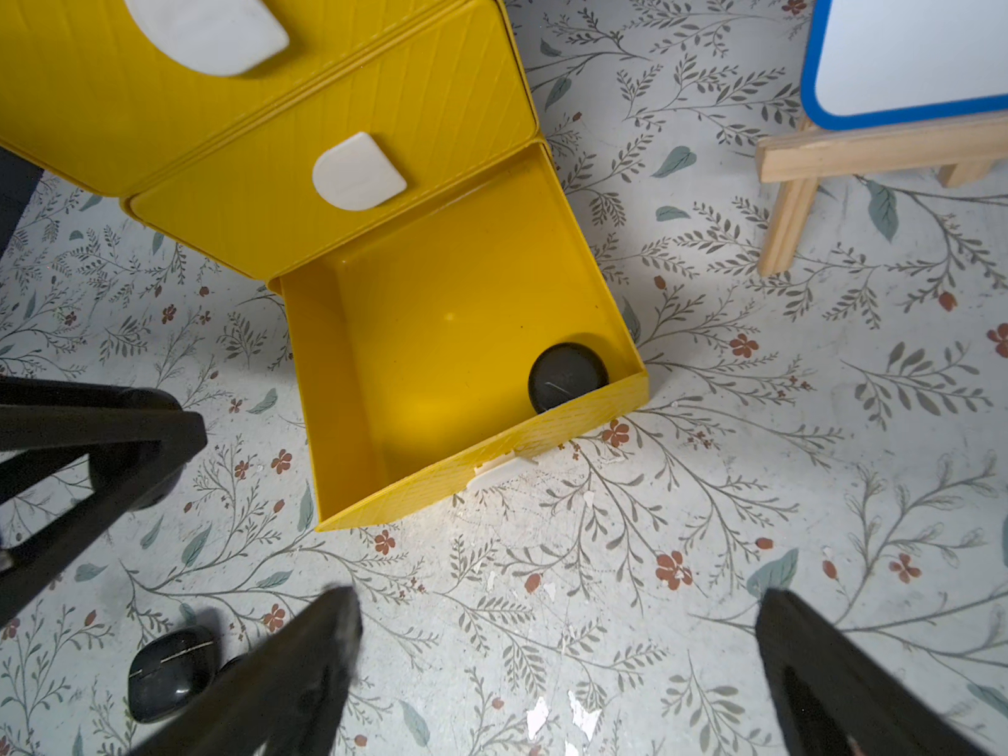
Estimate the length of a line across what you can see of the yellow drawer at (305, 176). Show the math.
Real size ≈ 18.6 cm
Opposite edges: (186, 243), (517, 60)
Apparent size = √((517 − 186)² + (243 − 60)²) = 378 px
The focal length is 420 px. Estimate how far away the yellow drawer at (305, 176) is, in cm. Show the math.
Distance from the camera = focal length × real size ÷ apparent size = 420 × 18.6 ÷ 378 = 20.7 cm
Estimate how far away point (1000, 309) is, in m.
0.230
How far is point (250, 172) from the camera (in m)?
0.195
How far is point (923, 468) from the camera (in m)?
0.219
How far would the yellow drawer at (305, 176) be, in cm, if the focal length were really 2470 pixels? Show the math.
Distance from the camera = focal length × real size ÷ apparent size = 2470 × 18.6 ÷ 378 = 121.5 cm
